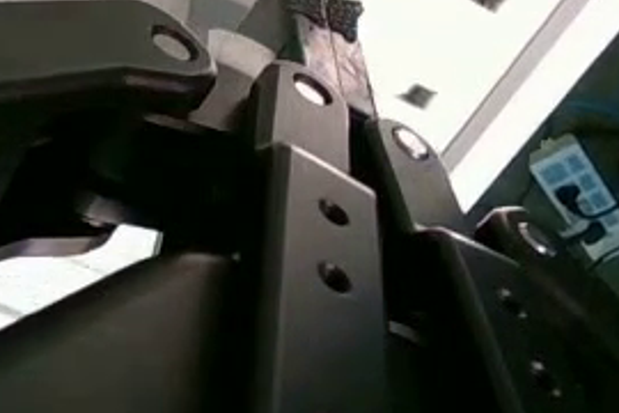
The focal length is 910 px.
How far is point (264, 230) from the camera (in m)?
0.093
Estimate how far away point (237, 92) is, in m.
0.132
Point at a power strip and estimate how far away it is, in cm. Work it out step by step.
Position in the image: (560, 164)
Endpoints: (559, 212), (606, 183)
Apparent size = √((606 − 559)² + (212 − 183)²) = 55 px
Actual size ≈ 7.7 cm
Distance = focal length × actual size / apparent size = 910 × 7.7 / 55 = 127.4 cm
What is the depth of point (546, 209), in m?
1.364
